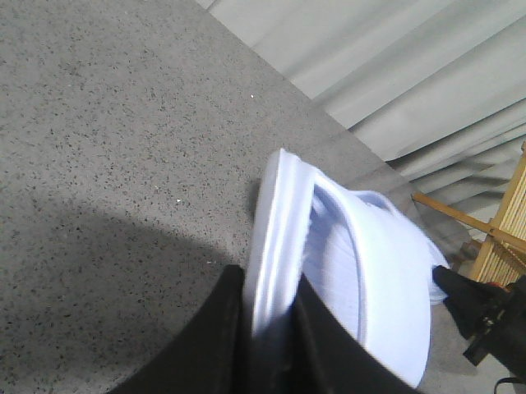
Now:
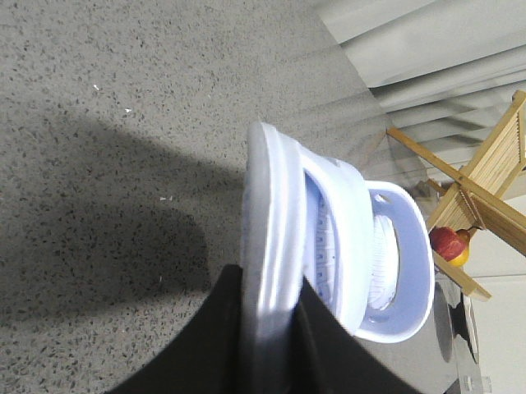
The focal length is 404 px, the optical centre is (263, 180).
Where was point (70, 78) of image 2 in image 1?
[139, 183]
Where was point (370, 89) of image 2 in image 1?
[387, 163]
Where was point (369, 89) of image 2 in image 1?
[386, 163]
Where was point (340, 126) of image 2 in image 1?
hidden
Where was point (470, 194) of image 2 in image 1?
[506, 245]
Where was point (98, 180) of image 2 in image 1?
[161, 250]
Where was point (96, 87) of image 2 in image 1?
[156, 186]
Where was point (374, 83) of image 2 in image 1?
[389, 156]
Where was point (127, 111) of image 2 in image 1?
[178, 200]
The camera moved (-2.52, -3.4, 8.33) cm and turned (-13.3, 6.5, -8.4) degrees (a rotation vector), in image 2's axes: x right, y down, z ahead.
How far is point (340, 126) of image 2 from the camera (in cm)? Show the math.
In image 1: hidden, so can't triangulate
Estimated depth ≈ 63.6 cm
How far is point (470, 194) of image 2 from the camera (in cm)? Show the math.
In image 1: (506, 245)
Lens distortion: small
Without the rotation = (506, 245) rotated by (13.3, -6.5, 8.4) degrees = (439, 179)
Shift in x = 439 - 470 = -31 px
Pixels from centre = 439 - 263 = 176 px
Depth = (focal length × move right - pixels from centre × move ahead) / shift = (404 × (-2.52) - 176 × 8.33) / (-31) = (-1018.08 - 1466.08) / (-31) = -2484.16 / (-31) = 80.1 cm
